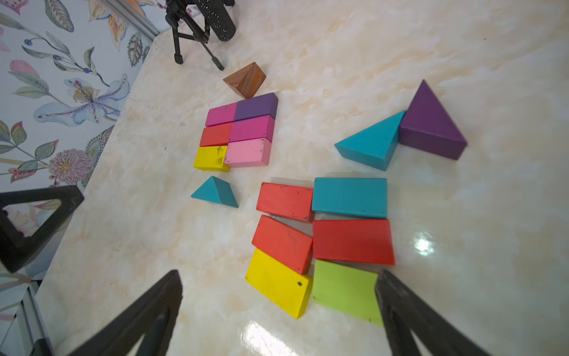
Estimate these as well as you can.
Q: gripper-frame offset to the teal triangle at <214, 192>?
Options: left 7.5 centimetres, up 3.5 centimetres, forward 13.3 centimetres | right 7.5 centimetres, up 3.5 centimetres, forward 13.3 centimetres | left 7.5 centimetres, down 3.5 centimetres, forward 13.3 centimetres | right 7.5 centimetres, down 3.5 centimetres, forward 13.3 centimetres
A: left 7.5 centimetres, down 3.5 centimetres, forward 13.3 centimetres
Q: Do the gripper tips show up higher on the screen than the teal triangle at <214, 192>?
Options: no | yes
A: no
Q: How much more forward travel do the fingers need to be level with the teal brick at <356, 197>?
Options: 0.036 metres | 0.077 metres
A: 0.077 metres
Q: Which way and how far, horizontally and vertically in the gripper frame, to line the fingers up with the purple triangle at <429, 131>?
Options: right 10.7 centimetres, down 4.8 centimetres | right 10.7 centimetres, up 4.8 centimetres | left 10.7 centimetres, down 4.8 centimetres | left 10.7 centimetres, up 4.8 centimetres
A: right 10.7 centimetres, up 4.8 centimetres
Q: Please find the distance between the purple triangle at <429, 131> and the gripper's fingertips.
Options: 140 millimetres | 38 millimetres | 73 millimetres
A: 140 millimetres
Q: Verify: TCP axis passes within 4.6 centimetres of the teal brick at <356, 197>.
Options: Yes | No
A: No
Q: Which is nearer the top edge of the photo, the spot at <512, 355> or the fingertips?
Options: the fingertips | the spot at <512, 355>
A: the fingertips
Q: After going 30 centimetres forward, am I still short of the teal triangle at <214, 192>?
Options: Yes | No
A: No
